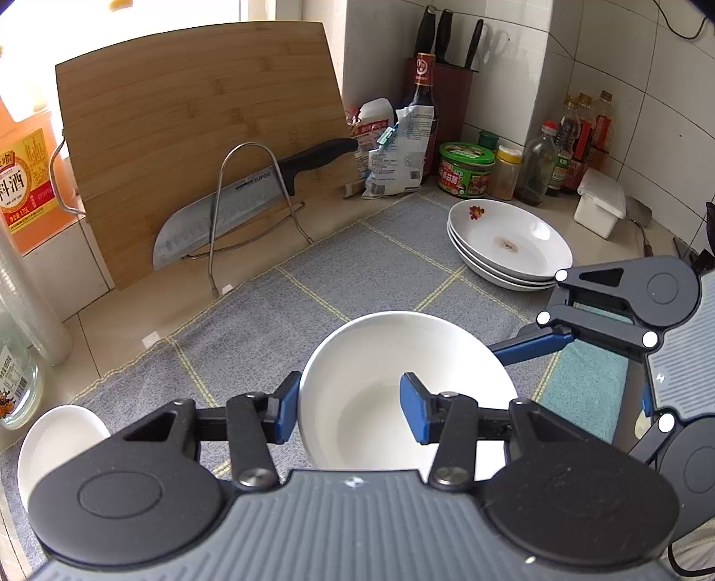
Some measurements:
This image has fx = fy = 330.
I'd like the distance from the camera to the spot at (x=472, y=220). 45.2 centimetres
How far into the scene is the spot at (x=484, y=434), counting from the camera? 9.7 centimetres
Which is the closer of the two, the spot at (x=450, y=171) or the spot at (x=157, y=122)? the spot at (x=157, y=122)
For the spot at (x=86, y=169) and the spot at (x=182, y=82), whose distance to the camera is larger? the spot at (x=182, y=82)
Could you estimate how far the spot at (x=218, y=400) is from the camera? 26.0 centimetres
If I drew a straight line from the spot at (x=472, y=220) to the spot at (x=86, y=169), how long would it be? 48.1 centimetres
